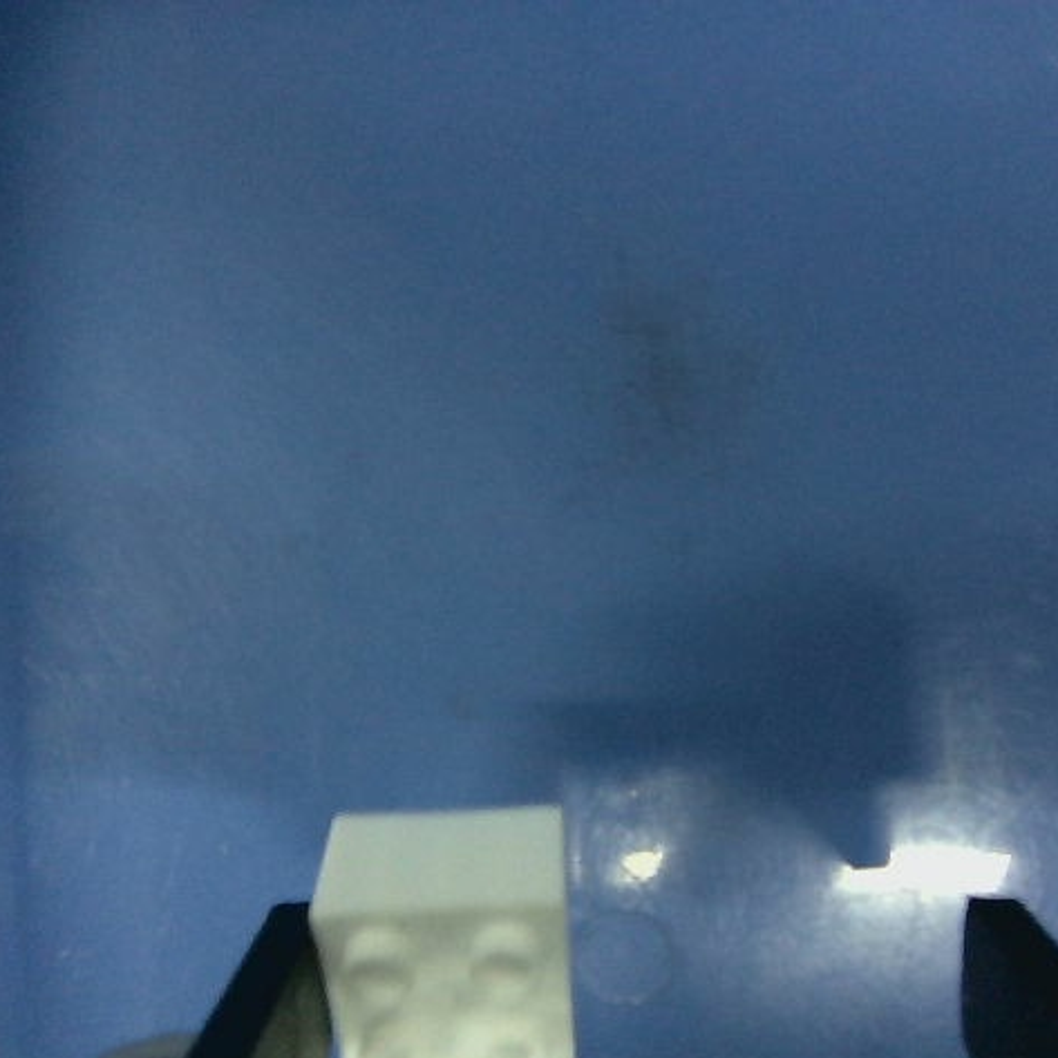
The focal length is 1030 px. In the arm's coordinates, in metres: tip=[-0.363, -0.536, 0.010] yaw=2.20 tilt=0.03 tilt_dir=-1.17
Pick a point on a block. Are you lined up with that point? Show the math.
Block: at (437, 907)
Going straight down, the gripper lands at: (647, 886)
Gap right in the image ≈ -0.028 m
Gap up in the image ≈ 0.014 m, after correcting for the viewing angle (in raw pixels, the point is below the landing spot)
Image right, in the arm's axes = (cos(yaw), sin(yaw)) = (cos(2.20), sin(2.20)) = (-0.589, 0.808)
Image up, in the arm's axes = (-sin(yaw), cos(yaw)) = (-0.808, -0.589)
Move = gap right * image right + gap up * image up = -0.028 * (-0.589, 0.808) + 0.014 * (-0.808, -0.589) = (0.005, -0.031) m
New position = tip + move = (-0.363, -0.536) + (0.005, -0.031) = (-0.358, -0.567) m
Distance to move = sqrt(0.005^2 + (-0.031)^2) = 0.031 m
Lined up (within 0.02 m)? 0.031 >= 0.02, so no
